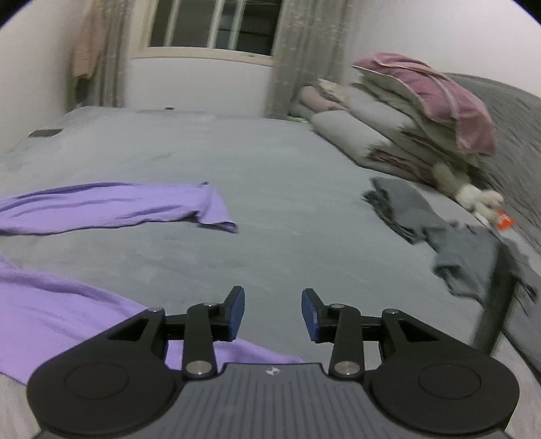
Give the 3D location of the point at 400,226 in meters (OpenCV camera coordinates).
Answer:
(0.253, -0.015, 0.448)

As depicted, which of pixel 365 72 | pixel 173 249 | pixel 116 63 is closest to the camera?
pixel 173 249

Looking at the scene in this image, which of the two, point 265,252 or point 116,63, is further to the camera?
point 116,63

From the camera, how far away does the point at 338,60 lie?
211.6 centimetres

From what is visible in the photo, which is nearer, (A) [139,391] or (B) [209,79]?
(A) [139,391]

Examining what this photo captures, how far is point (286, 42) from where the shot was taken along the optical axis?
185.5cm

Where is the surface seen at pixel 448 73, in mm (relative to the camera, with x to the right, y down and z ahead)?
(1098, -997, 1023)

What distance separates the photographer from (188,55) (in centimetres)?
188.9

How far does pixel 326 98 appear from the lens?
5.882ft

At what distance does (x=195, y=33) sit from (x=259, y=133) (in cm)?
198.1

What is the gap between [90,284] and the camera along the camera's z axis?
0.703ft

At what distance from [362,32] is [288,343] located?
108.35 inches

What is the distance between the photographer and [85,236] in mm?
271

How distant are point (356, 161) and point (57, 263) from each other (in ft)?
2.912

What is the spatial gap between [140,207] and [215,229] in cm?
12.4

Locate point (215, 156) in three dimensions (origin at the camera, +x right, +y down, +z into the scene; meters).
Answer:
(-0.143, -0.200, 0.613)

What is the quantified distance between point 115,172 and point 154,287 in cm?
34.7

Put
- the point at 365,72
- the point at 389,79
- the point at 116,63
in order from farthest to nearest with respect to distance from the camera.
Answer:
the point at 116,63 > the point at 365,72 > the point at 389,79

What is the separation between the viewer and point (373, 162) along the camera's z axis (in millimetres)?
809

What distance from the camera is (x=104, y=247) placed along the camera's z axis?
26.5cm

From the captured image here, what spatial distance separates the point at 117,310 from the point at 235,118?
1.219 metres

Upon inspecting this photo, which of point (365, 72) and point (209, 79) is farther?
point (209, 79)

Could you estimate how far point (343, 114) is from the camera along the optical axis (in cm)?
105.8
